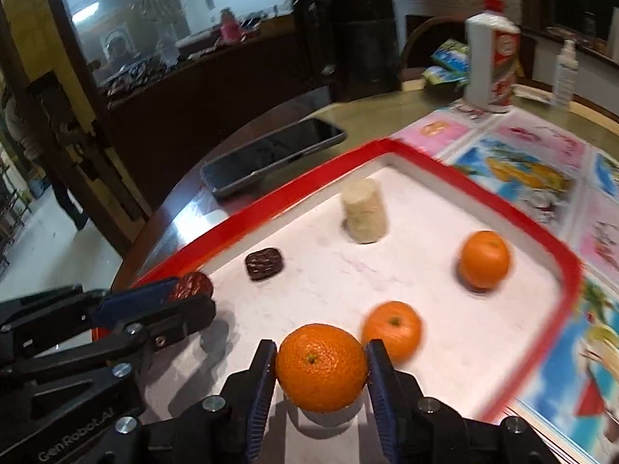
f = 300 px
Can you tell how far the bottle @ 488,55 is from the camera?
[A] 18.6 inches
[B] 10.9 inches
B
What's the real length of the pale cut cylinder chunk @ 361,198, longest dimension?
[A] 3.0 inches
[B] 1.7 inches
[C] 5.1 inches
B
